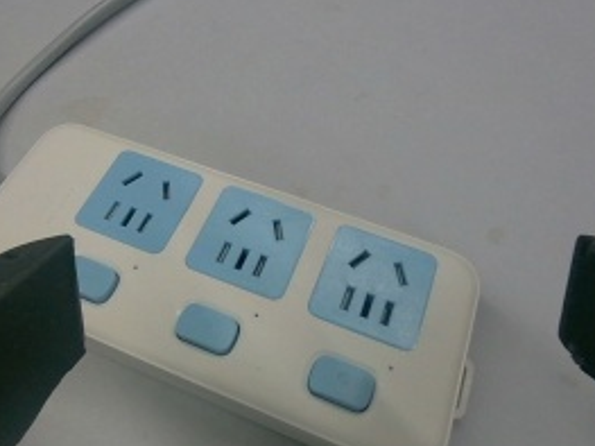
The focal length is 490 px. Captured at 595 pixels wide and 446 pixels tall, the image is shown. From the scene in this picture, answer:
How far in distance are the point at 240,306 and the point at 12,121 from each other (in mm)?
152

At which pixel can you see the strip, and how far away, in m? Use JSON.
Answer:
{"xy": [220, 309], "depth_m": 0.149}

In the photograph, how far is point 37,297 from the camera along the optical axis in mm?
74

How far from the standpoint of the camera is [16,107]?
224 millimetres

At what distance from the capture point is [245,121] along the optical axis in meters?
0.23

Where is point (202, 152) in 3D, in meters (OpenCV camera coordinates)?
(-0.042, -0.031, 0.215)

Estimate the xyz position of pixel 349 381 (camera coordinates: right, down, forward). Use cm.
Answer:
(1.4, 4.4, 13.9)

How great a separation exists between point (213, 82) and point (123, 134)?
0.05m

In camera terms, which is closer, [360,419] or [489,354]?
[360,419]

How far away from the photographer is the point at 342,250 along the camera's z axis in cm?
16.1

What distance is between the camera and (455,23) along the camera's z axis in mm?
264

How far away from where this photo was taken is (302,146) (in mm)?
219

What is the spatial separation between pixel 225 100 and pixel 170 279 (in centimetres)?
10.8

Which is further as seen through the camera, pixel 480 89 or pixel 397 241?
pixel 480 89

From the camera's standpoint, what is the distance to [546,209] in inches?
8.16

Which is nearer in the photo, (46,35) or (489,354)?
(489,354)

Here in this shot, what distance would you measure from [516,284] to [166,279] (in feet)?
0.42

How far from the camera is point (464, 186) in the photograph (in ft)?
0.69
